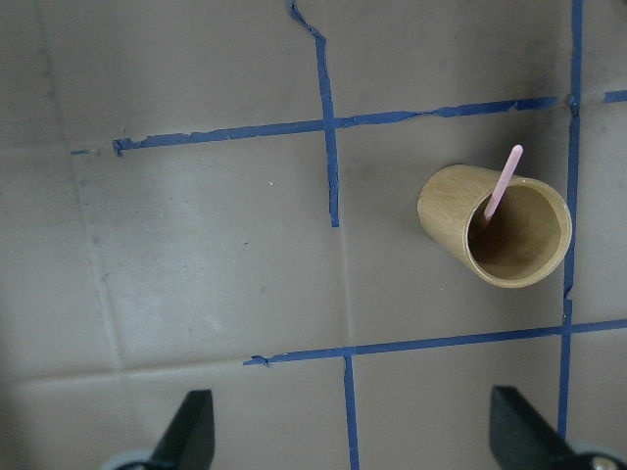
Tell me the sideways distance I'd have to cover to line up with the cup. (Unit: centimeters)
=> 16.1 cm to the right to line up with the cup.
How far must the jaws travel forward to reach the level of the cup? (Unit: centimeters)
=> The cup is 22.6 cm ahead.
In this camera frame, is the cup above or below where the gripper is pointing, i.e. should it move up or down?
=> That's a move up.
